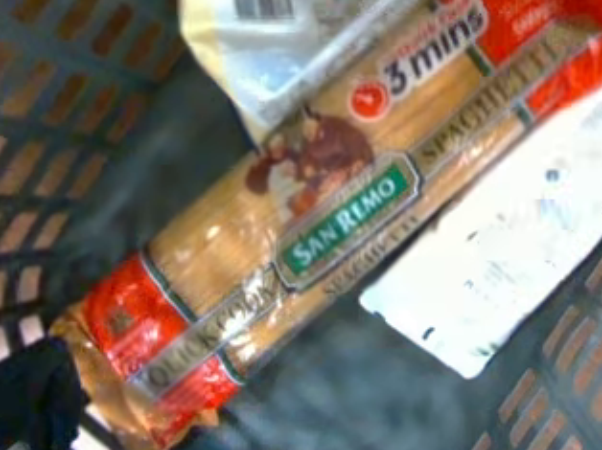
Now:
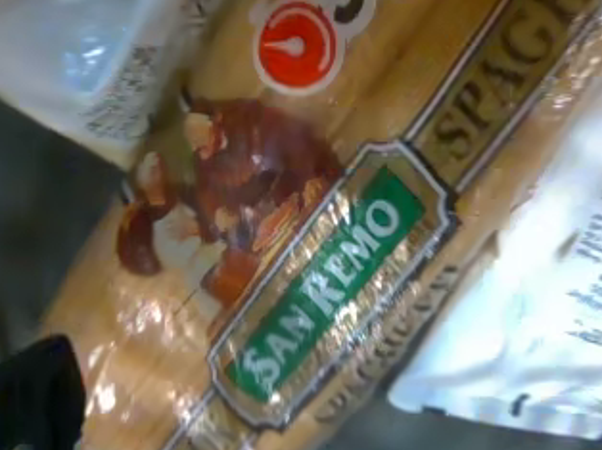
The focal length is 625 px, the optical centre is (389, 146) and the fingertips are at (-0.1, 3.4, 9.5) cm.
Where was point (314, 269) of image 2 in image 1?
[345, 207]
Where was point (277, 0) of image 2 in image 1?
[366, 77]
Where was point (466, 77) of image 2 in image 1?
[442, 130]
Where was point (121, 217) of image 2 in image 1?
[254, 161]
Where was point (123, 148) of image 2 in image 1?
[265, 129]
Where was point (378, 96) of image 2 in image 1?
[400, 129]
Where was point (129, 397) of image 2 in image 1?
[223, 260]
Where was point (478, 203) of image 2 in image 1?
[433, 191]
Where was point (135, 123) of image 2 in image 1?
[278, 117]
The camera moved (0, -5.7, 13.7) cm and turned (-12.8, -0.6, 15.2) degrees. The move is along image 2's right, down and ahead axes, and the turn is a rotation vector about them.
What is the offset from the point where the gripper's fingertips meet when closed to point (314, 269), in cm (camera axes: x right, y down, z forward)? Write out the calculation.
Same point in image 1: (345, 207)
Lens distortion: small
Without the rotation = (345, 207) rotated by (12.8, 0.6, -15.2) degrees = (351, 77)
Disparity in y = 77 - 269 = -192 px
Pixels from centre = 77 - 146 = -69 px
Depth = (focal length * move down - pixels from centre * move ahead) / disparity = (625 * (-5.7) - (-69) * 13.7) / (-192) = (-3562.5 - (-945.3)) / (-192) = -2617.2 / (-192) = 13.6 cm
Right of the camera = (x - centre x) * depth / focal length = (314 - 389) * 13.6 / 625 = -1.6 cm
Down from the camera = (y - centre y) * depth / focal length = (269 - 146) * 13.6 / 625 = 2.7 cm
From the fingertips = (right, down, depth) - fingertips = (-1.6, 2.7, 13.6) - (-0.1, 3.4, 9.5) = (-1.5, -0.7, 4.1) cm
Would the fingertips close on that exact spot? no
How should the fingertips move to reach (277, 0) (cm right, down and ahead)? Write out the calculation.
Same point in image 1: (366, 77)
Lens distortion: small
Without the rotation = (366, 77) rotated by (12.8, 0.6, -15.2) degrees = (334, -60)
Disparity in y = -60 - 0 = -60 px
Pixels from centre = -60 - 146 = -206 px
Depth = (focal length * move down - pixels from centre * move ahead) / disparity = (625 * (-5.7) - (-206) * 13.7) / (-60) = (-3562.5 - (-2822.2)) / (-60) = -740.3 / (-60) = 12.3 cm
Right of the camera = (x - centre x) * depth / focal length = (277 - 389) * 12.3 / 625 = -2.2 cm
Down from the camera = (y - centre y) * depth / focal length = (0 - 146) * 12.3 / 625 = -2.9 cm
From the fingertips = (right, down, depth) - fingertips = (-2.2, -2.9, 12.3) - (-0.1, 3.4, 9.5) = (-2.1, -6.3, 2.8) cm
Would the fingertips close on that exact spot? no
